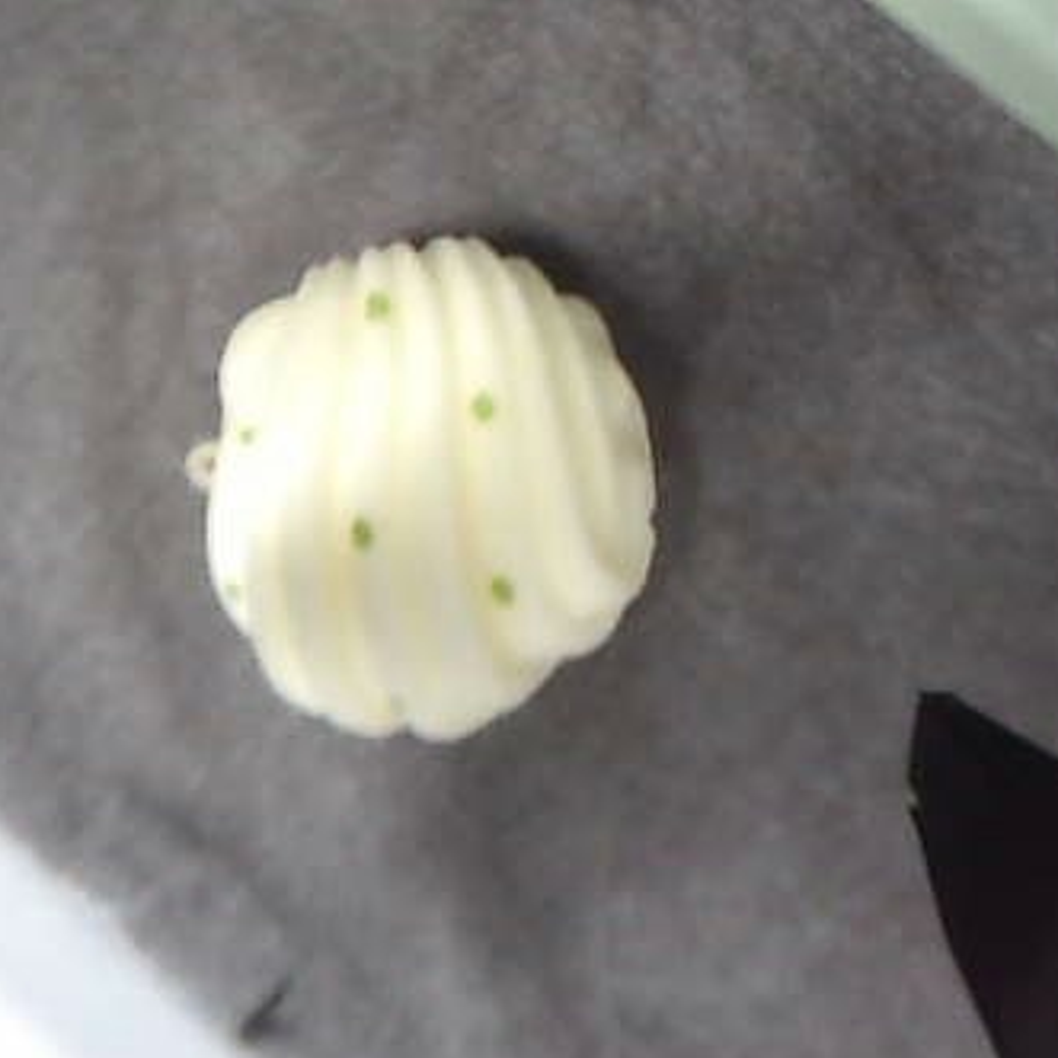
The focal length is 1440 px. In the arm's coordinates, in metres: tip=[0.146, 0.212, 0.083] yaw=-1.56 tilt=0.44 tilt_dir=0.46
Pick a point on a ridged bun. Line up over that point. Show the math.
Ridged bun: pixel (429, 484)
Spot straight below the gripper: (487, 678)
Gap right in the image ~ -0.006 m
Gap up in the image ~ 0.021 m
Image right, in the arm's axes = (cos(yaw), sin(yaw)) = (cos(-1.56), sin(-1.56)) = (0.011, -1.000)
Image up, in the arm's axes = (-sin(yaw), cos(yaw)) = (1.000, 0.011)
Move = gap right * image right + gap up * image up = -0.006 * (0.011, -1.000) + 0.021 * (1.000, 0.011) = (0.021, 0.006) m
Target = tip + move = (0.146, 0.212) + (0.021, 0.006) = (0.167, 0.218) m
Length of the move = sqrt(0.021**2 + 0.006**2) = 0.022 m
Already lined up (within 0.02 m)? 0.022 >= 0.02, so no
